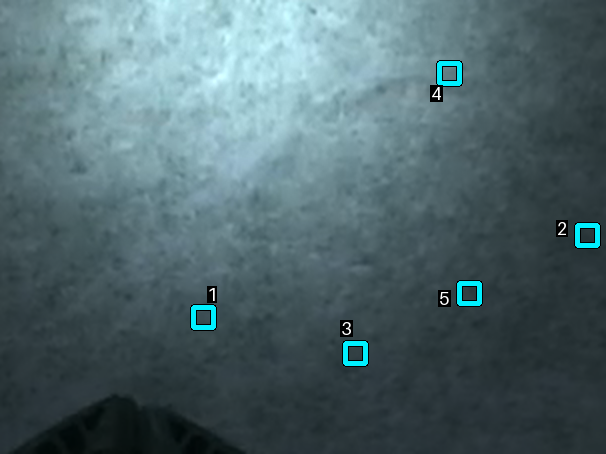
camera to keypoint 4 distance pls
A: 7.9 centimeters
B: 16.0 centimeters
B
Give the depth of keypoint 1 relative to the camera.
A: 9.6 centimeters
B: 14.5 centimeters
B
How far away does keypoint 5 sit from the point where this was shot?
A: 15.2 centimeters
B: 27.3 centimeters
A
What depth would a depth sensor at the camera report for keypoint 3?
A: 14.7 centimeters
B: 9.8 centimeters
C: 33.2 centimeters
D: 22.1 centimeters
A
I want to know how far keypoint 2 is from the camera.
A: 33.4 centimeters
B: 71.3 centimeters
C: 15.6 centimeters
C
